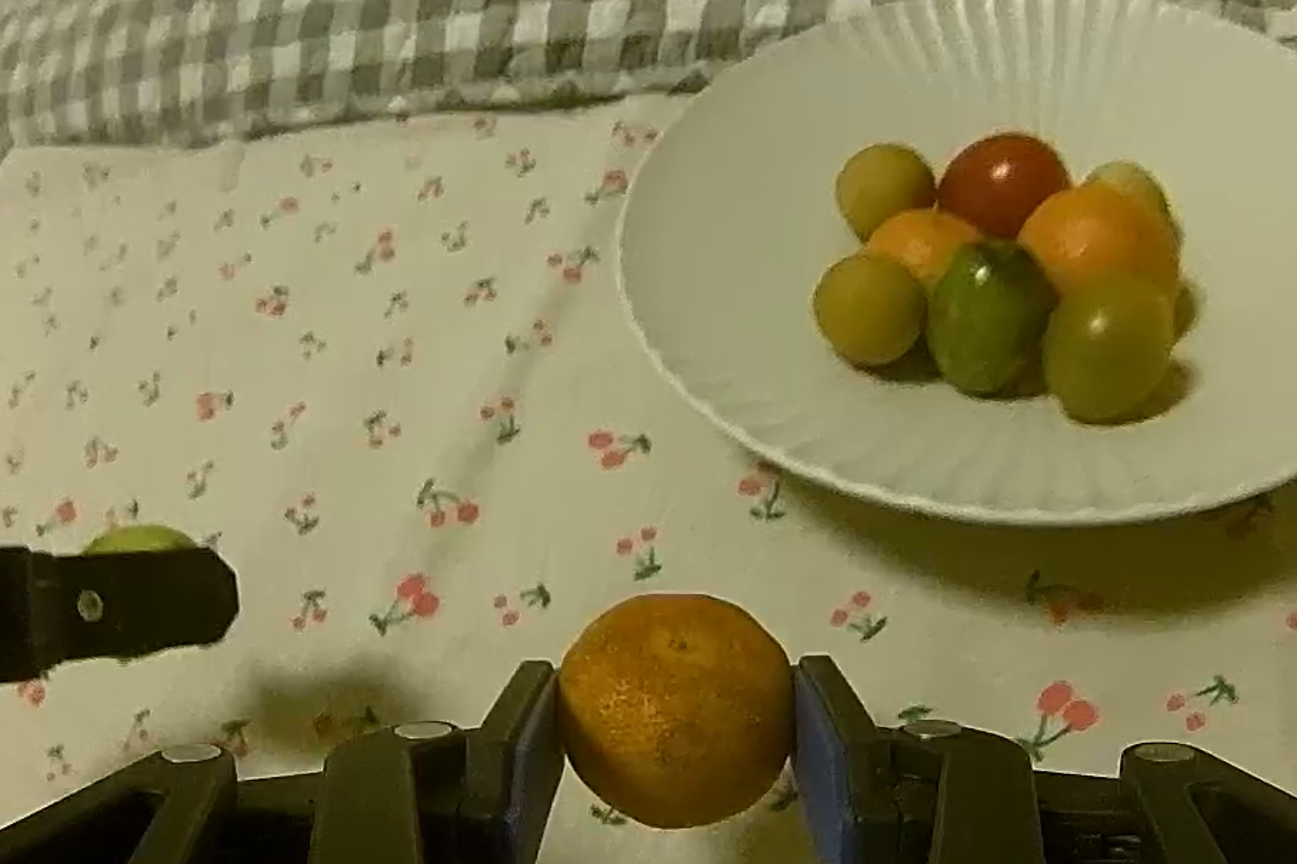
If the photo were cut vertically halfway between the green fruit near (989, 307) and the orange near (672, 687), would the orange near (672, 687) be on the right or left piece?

left

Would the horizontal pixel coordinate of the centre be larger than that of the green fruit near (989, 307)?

no

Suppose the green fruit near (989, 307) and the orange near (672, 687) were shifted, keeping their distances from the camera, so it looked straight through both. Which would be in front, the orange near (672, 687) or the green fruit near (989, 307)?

the orange

